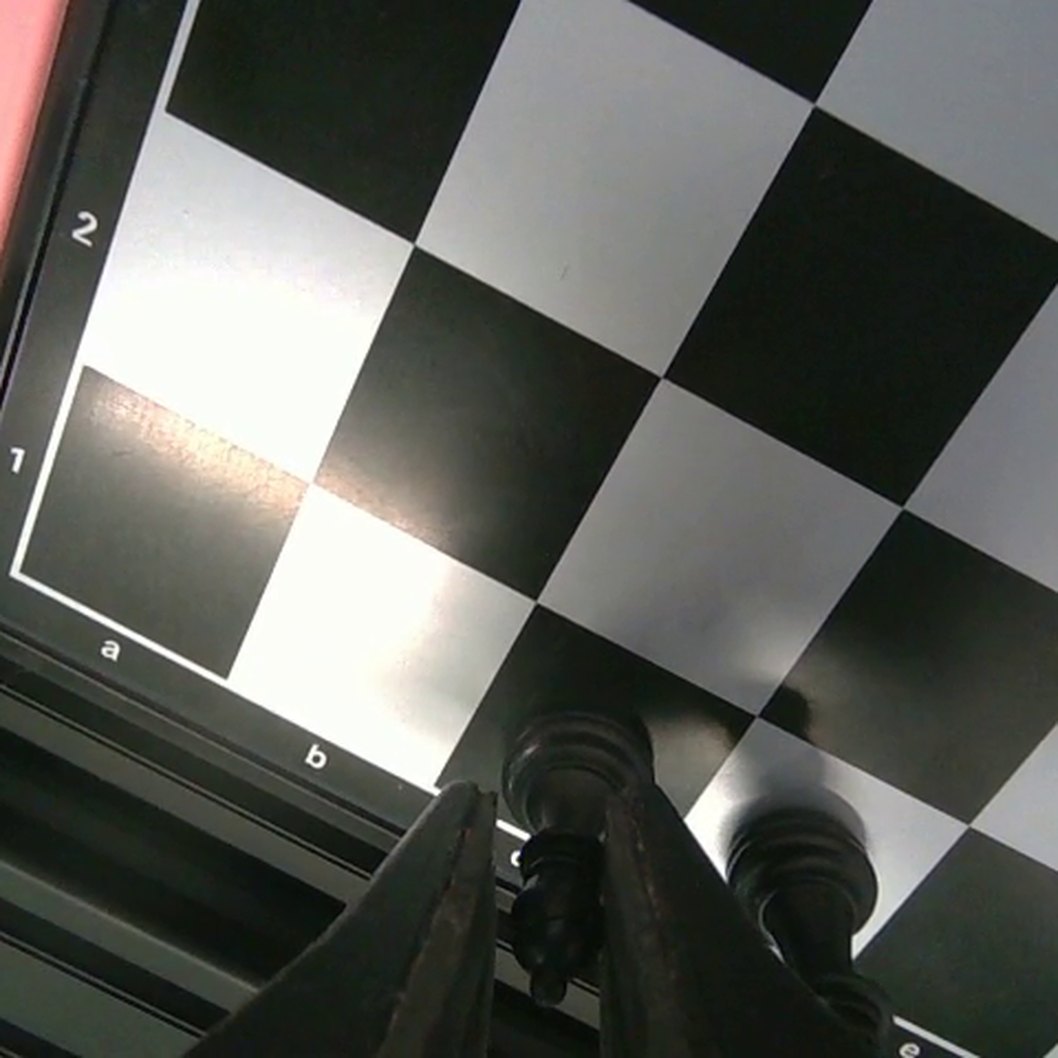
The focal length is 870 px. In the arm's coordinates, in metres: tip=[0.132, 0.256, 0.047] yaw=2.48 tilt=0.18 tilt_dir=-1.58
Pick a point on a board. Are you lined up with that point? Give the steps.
Board: pixel (569, 155)
Going straight down, the gripper lands at: (557, 833)
Error right in the picture ≈ -0.002 m
Error up in the picture ≈ 0.071 m
Picture right, in the arm's axes = (cos(yaw), sin(yaw)) = (cos(2.48), sin(2.48)) = (-0.789, 0.614)
Picture up, in the arm's axes = (-sin(yaw), cos(yaw)) = (-0.614, -0.789)
Move = error right × picture right + error up × picture up = -0.002 × (-0.789, 0.614) + 0.071 × (-0.614, -0.789) = (-0.042, -0.057) m
New position = tip + move = (0.132, 0.256) + (-0.042, -0.057) = (0.090, 0.199) m
Distance to move = √((-0.042)² + (-0.057)²) = 0.071 m
Lined up (within 0.02 m)? 0.071 ≥ 0.02, so no
